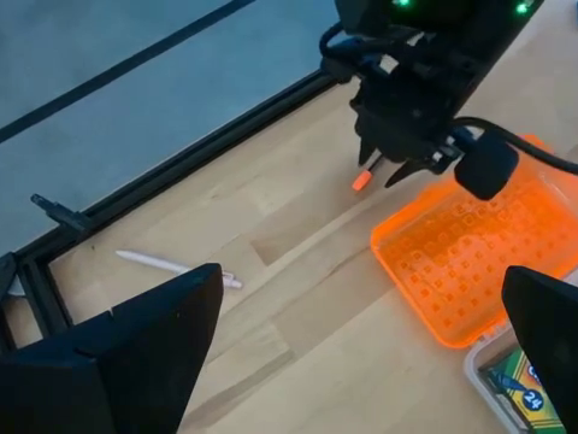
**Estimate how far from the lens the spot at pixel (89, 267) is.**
About 17.0in.

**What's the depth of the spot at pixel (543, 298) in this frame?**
About 3.3in.

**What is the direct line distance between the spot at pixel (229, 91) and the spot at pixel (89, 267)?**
About 50.4in.

